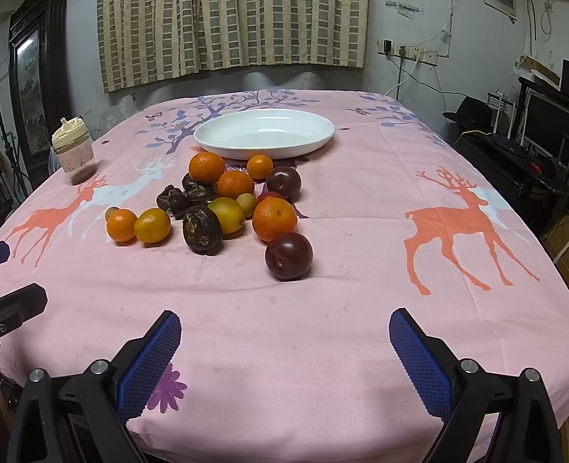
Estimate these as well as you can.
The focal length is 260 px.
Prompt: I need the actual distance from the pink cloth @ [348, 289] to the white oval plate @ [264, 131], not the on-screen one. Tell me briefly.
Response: roughly 0.407 m

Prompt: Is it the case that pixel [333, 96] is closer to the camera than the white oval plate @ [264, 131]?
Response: nope

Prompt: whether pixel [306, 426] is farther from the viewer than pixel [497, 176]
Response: nope

